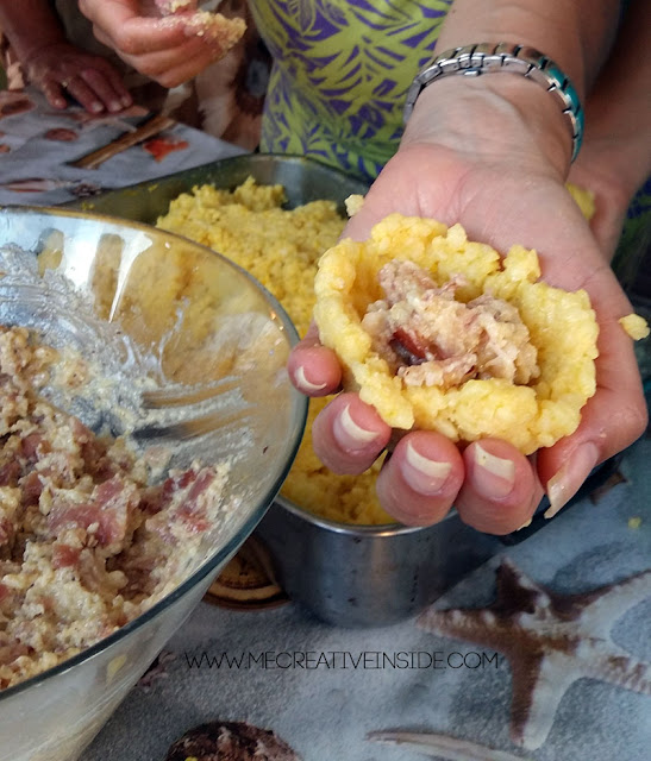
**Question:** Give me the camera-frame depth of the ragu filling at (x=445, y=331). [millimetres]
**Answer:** 354 mm

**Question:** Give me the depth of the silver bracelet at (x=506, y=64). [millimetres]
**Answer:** 439 mm

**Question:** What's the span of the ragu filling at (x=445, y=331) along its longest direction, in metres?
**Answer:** 0.059 m

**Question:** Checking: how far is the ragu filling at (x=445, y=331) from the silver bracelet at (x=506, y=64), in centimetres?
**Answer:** 14.4 cm

